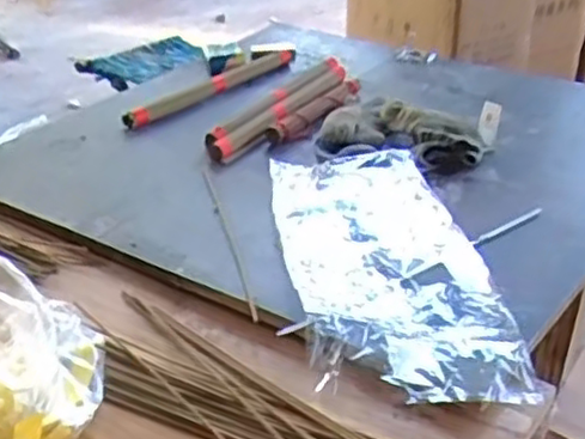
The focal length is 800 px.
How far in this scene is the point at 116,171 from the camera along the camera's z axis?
0.902 meters

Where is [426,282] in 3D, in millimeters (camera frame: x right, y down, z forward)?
(113, 54, 686)

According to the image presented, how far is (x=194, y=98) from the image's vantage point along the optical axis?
42.60 inches

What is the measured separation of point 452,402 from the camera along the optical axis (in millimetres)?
578

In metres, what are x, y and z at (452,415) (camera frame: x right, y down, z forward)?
(0.117, 0.144, 0.583)

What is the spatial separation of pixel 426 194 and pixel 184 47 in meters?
1.220

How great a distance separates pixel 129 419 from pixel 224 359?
95mm

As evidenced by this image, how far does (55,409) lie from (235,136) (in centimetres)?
48.3

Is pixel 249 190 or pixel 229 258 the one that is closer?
pixel 229 258

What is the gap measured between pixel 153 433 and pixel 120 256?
23.9cm

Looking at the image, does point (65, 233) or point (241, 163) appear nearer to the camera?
point (65, 233)

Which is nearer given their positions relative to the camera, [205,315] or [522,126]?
[205,315]

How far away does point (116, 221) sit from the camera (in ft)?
2.640

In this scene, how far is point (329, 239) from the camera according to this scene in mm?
733

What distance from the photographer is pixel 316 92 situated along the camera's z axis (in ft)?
3.552

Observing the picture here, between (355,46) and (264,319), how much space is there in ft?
2.242

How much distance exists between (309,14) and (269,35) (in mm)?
1609

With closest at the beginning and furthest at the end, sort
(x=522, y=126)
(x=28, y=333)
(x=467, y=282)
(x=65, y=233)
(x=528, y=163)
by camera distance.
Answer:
(x=28, y=333)
(x=467, y=282)
(x=65, y=233)
(x=528, y=163)
(x=522, y=126)

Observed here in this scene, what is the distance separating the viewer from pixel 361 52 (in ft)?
4.063

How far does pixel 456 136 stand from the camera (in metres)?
0.906

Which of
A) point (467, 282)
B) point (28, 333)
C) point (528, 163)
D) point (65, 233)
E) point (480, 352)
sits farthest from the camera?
point (528, 163)

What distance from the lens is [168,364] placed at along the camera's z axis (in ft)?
2.073

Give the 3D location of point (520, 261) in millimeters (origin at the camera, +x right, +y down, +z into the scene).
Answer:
(203, 38, 729)
